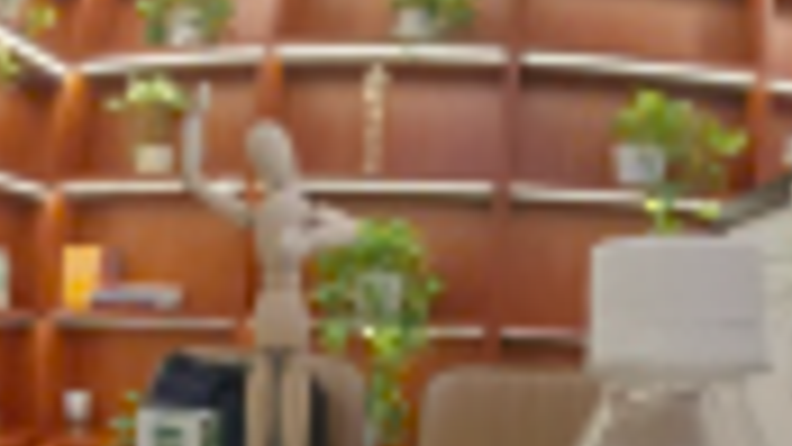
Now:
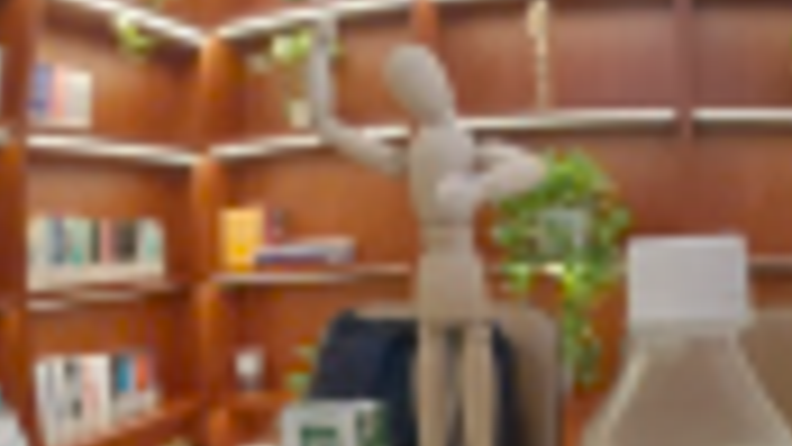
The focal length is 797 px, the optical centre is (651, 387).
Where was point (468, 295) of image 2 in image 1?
[296, 332]
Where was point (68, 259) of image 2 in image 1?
out of view
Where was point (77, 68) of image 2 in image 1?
out of view
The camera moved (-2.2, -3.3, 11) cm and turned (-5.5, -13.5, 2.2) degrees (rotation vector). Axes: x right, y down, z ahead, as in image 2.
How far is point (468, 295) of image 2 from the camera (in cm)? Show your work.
In image 1: (296, 332)
Lens distortion: too large to triangulate
Estimated depth ≈ 39.7 cm
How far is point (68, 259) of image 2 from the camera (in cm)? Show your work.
In image 1: out of view, so can't triangulate
Estimated depth ≈ 179.0 cm
